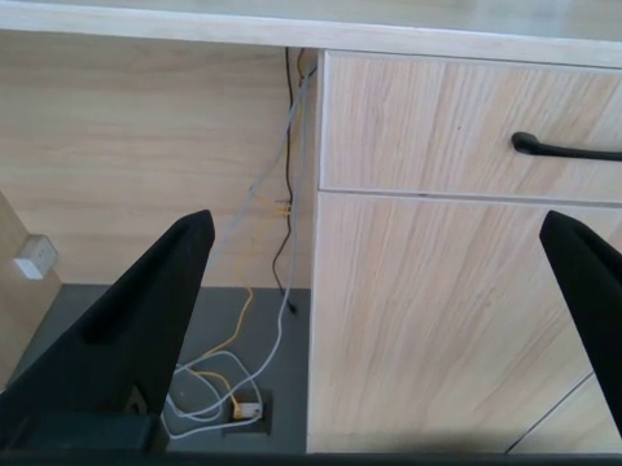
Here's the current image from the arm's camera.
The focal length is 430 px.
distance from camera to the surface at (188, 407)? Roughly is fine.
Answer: 108 centimeters
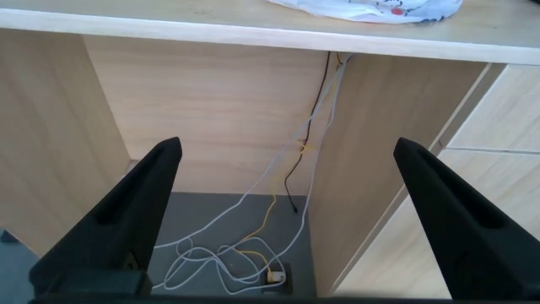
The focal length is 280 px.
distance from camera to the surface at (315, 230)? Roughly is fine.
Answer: 110 centimeters
